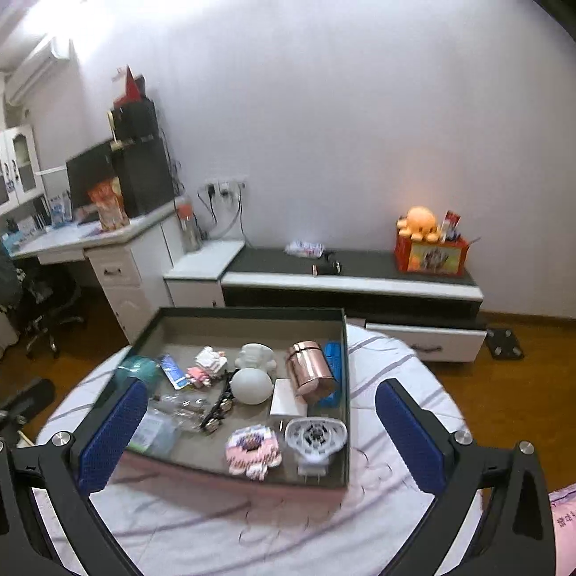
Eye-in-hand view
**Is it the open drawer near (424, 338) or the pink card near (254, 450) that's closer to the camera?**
The pink card.

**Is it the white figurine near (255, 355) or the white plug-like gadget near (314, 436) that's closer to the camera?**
The white plug-like gadget.

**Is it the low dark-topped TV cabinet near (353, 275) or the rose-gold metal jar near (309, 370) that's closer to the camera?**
The rose-gold metal jar.

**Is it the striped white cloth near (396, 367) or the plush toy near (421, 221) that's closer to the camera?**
The striped white cloth.

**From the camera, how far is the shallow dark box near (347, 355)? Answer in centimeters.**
29.2 cm.

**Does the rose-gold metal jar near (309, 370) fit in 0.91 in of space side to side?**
No.

